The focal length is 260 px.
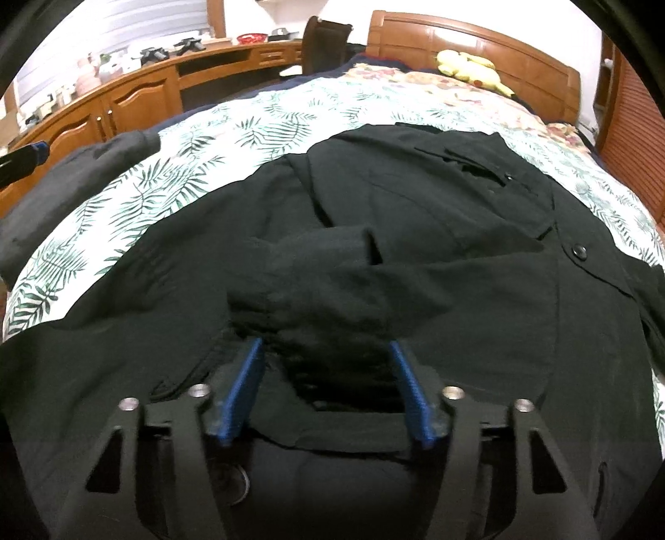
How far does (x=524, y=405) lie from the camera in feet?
0.18

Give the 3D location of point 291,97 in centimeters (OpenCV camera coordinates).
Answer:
(-8.3, -43.5, 50.9)

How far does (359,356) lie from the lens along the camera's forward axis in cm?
10.5

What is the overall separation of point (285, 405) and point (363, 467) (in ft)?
0.14

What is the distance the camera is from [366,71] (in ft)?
3.34

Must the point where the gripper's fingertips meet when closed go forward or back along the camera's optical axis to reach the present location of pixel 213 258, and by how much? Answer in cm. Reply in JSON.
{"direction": "forward", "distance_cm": 2.3}

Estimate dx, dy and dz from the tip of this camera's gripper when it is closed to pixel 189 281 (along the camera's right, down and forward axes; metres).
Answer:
(-0.084, -0.034, 0.011)

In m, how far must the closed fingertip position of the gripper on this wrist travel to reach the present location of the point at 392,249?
0.07

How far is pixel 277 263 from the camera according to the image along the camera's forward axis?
0.395ft

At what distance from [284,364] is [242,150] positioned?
290mm

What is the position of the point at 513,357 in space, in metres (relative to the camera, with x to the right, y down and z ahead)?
(0.097, 0.042, 0.102)

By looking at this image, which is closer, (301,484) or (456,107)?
(301,484)

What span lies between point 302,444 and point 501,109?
4.345 feet

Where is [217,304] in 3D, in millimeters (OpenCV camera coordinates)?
(-60, 16, 133)

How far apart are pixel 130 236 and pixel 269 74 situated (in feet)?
5.29

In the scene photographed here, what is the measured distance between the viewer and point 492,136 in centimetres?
32.2

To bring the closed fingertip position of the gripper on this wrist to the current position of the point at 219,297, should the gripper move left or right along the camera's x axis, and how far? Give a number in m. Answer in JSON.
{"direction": "left", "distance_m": 0.061}

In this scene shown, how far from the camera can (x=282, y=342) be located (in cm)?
10.9

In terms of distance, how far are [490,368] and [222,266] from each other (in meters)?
0.16

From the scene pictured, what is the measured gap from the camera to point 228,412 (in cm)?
6.3

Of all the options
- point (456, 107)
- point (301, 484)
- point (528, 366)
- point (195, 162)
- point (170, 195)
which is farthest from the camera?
point (456, 107)

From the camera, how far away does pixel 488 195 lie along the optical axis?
218 mm

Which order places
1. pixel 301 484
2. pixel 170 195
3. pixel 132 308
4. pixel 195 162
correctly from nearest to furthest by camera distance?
pixel 301 484
pixel 132 308
pixel 170 195
pixel 195 162

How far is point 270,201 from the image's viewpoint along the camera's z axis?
0.19 m

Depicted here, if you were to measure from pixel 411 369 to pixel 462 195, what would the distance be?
0.19 m

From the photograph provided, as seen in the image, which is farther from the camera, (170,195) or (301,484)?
(170,195)

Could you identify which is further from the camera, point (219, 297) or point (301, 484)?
point (219, 297)
